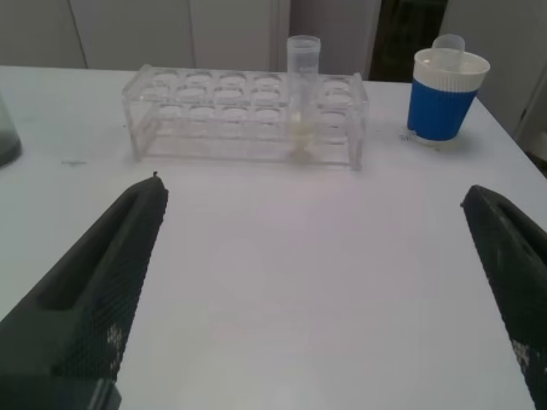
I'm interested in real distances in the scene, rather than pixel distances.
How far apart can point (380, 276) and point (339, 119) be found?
0.169 m

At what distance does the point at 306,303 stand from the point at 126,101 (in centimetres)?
26.2

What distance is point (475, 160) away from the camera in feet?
1.415

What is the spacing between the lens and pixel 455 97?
411 millimetres

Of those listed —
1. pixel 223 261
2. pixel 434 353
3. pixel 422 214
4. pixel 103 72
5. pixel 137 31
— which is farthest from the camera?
pixel 137 31

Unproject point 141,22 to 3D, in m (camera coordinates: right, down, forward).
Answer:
(-0.439, -0.610, 1.321)

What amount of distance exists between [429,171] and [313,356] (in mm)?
253

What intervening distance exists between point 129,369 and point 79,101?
16.23 inches

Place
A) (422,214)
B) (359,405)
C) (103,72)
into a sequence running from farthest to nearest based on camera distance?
(103,72), (422,214), (359,405)

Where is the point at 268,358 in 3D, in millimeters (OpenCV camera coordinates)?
(-3, 98, 248)

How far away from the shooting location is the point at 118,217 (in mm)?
101

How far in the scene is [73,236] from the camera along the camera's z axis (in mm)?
331

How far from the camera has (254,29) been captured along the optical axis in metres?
1.092

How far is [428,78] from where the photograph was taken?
1.349 ft

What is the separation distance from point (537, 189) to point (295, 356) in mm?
314

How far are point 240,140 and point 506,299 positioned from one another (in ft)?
1.139

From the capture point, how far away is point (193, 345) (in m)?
0.255

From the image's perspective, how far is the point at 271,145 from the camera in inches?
16.71

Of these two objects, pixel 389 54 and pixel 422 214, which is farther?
pixel 389 54

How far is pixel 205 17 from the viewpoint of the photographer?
1.241 meters

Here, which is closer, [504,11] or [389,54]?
[504,11]

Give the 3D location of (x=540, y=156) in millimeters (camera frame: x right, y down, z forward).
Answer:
(1167, -214, 1679)

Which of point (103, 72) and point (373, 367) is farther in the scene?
point (103, 72)
